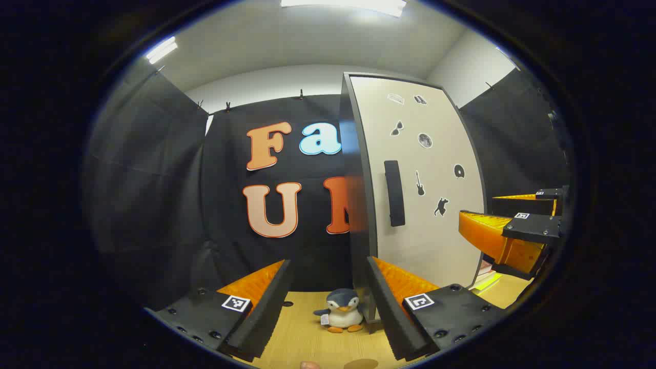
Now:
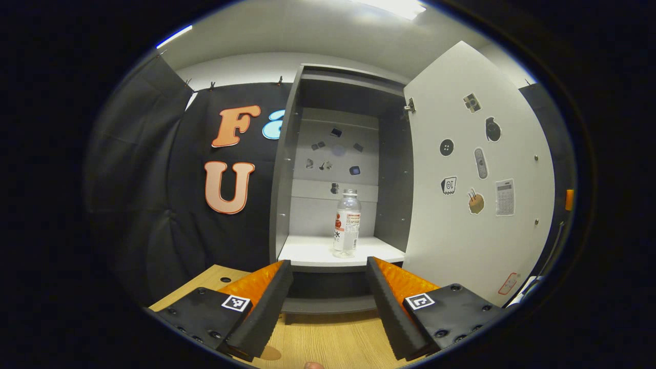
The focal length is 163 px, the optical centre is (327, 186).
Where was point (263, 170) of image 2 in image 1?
[311, 188]
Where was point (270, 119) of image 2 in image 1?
[304, 134]
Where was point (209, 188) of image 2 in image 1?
[253, 214]
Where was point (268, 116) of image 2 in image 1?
[301, 131]
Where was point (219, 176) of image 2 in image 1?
[262, 199]
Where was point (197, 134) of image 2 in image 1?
[226, 158]
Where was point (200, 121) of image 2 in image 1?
[226, 145]
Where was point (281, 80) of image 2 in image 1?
[302, 93]
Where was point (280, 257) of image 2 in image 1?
hidden
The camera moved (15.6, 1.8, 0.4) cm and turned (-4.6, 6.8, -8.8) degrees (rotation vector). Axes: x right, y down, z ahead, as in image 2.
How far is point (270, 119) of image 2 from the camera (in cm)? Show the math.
In image 1: (304, 134)
Lens distortion: too large to triangulate
Estimated depth: about 85.2 cm
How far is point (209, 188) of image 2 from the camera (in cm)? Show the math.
In image 1: (253, 214)
Lens distortion: too large to triangulate
Estimated depth: about 73.0 cm
